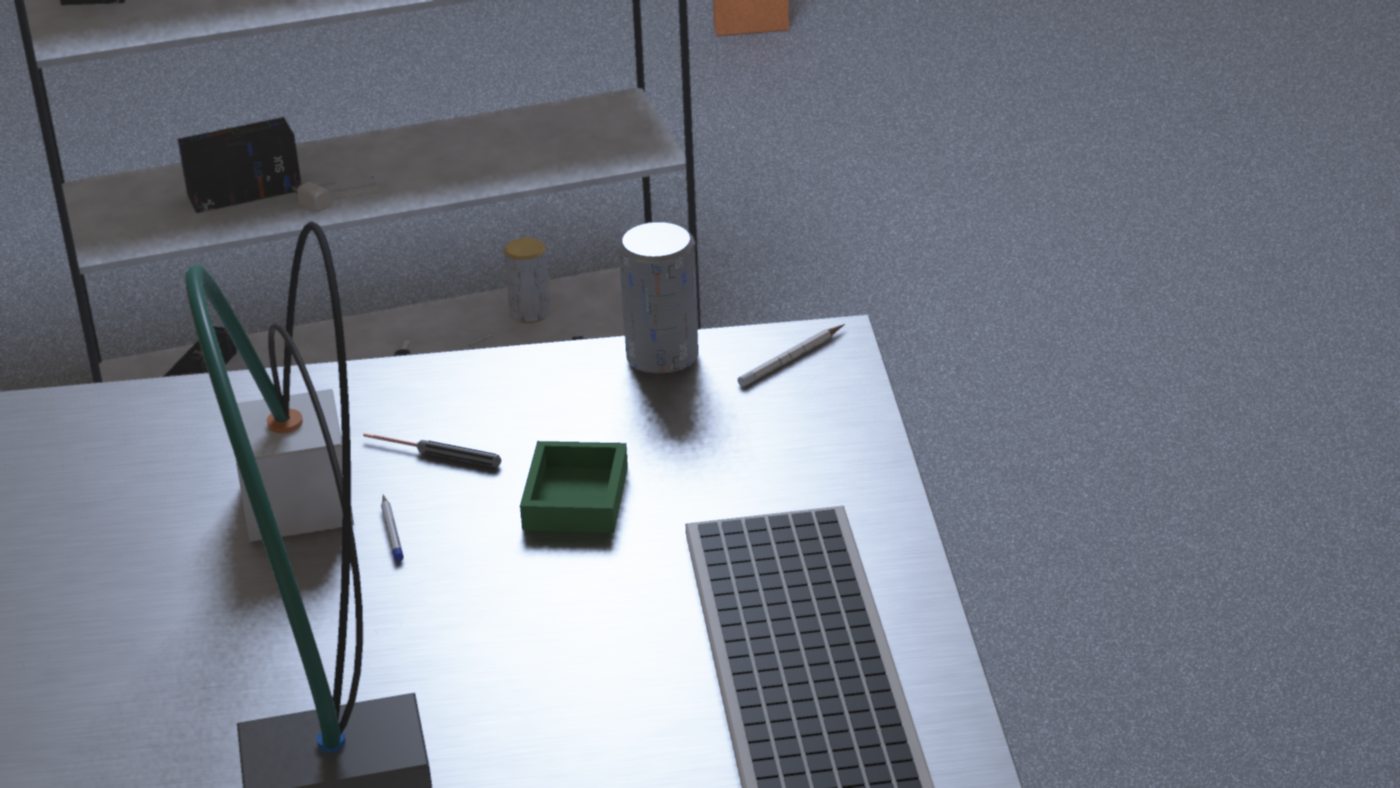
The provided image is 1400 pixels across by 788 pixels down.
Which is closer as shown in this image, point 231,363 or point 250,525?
point 250,525

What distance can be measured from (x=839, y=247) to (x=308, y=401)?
2.098m

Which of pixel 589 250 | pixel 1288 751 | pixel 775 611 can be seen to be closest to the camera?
pixel 775 611

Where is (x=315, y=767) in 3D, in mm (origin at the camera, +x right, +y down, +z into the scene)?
(-254, 247, 1585)

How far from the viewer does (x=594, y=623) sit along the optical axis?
1840 mm

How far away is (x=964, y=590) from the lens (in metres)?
3.197

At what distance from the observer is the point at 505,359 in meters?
2.162

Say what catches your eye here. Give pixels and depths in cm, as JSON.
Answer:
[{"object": "pen", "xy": [392, 530], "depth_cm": 193.6}, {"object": "keyboard", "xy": [802, 654], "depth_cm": 177.8}]

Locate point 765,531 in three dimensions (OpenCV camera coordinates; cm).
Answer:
(5.2, 10.9, 190.2)

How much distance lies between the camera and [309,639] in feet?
5.070

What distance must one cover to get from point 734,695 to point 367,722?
0.278 m

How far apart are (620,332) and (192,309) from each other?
2.079 m

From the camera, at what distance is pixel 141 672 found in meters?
1.810

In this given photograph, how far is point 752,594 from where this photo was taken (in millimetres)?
1835

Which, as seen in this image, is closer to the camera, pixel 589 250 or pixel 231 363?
pixel 231 363

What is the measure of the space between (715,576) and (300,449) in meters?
0.348

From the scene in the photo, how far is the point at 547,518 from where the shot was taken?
1935mm

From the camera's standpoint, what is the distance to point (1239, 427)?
3.493 meters
